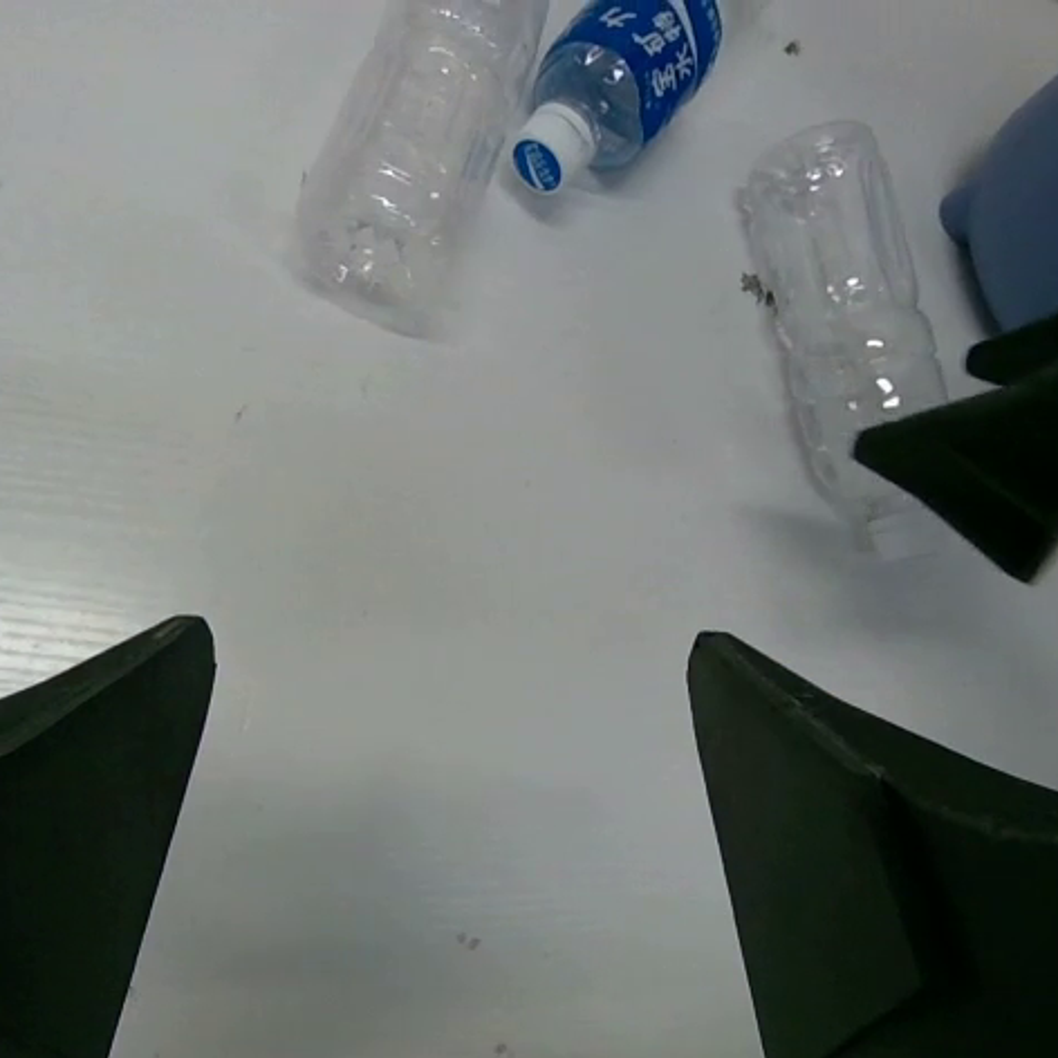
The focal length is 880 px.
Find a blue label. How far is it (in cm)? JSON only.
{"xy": [539, 166], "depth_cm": 36.7}
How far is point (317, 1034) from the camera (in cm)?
29.2
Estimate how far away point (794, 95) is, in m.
0.49
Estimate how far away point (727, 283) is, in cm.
43.6
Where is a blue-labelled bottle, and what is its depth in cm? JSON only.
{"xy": [628, 61], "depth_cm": 36.0}
